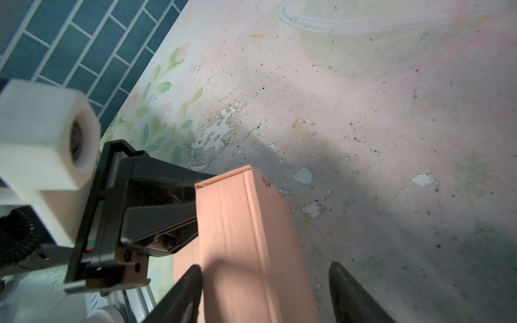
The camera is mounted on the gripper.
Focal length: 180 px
The TCP reaches the orange box at pixel <254, 266> after a tool-frame translation of 0.3 cm to the left, 0.5 cm up and 0.0 cm back.
